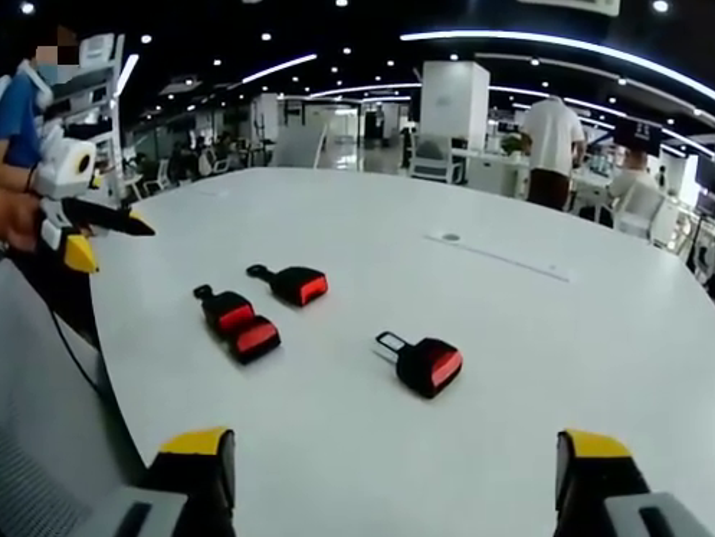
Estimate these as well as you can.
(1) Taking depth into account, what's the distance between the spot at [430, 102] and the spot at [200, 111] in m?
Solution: about 5.12 m
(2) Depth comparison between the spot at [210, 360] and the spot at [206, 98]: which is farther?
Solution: the spot at [206, 98]
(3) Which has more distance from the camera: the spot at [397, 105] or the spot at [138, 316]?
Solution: the spot at [397, 105]
